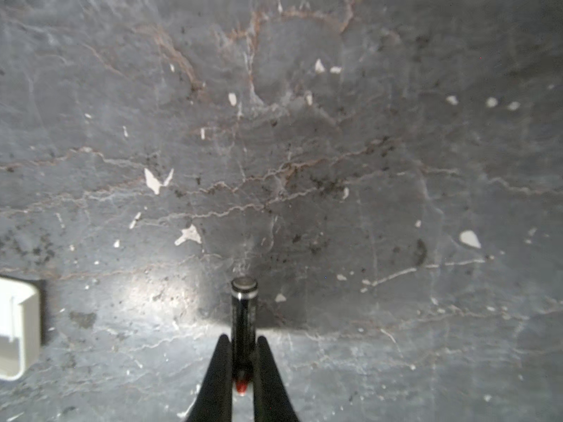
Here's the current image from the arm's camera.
depth of the spot at pixel x=292, y=229: 0.10m
the spot at pixel x=284, y=248 camera depth: 0.10m
the spot at pixel x=246, y=339 camera range: 0.08m
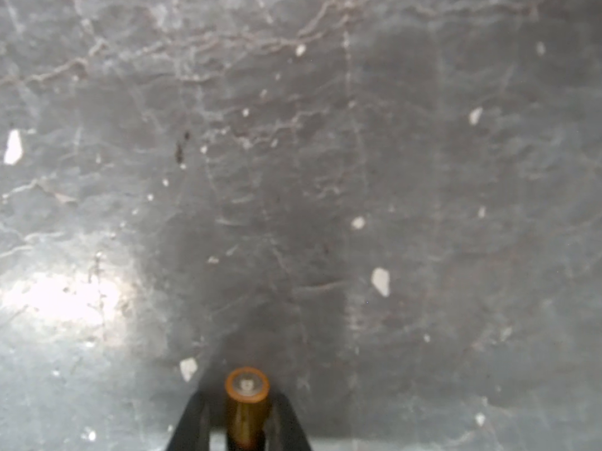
depth of the spot at pixel x=85, y=431: 0.09m
the spot at pixel x=162, y=295 camera depth: 0.08m
the spot at pixel x=29, y=334 camera range: 0.08m
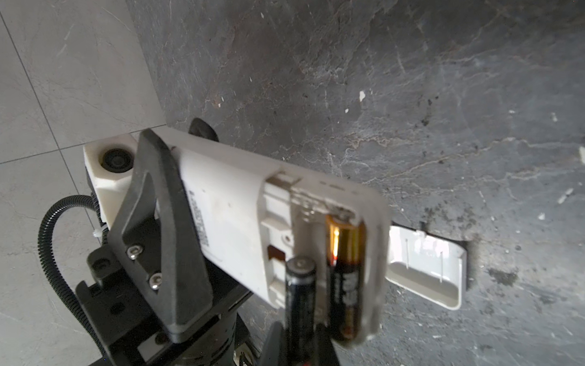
depth of the spot at pixel x=110, y=309: 0.14m
the spot at pixel x=328, y=86 camera depth: 0.20m
the spot at pixel x=79, y=294 camera range: 0.15m
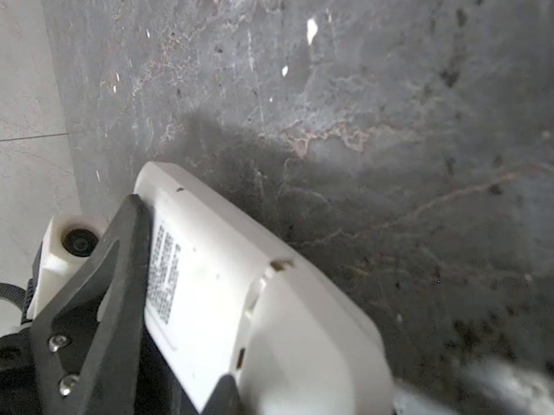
depth of the spot at pixel x=40, y=323: 0.18m
the spot at pixel x=341, y=149 camera depth: 0.11m
the spot at pixel x=228, y=266 camera range: 0.11m
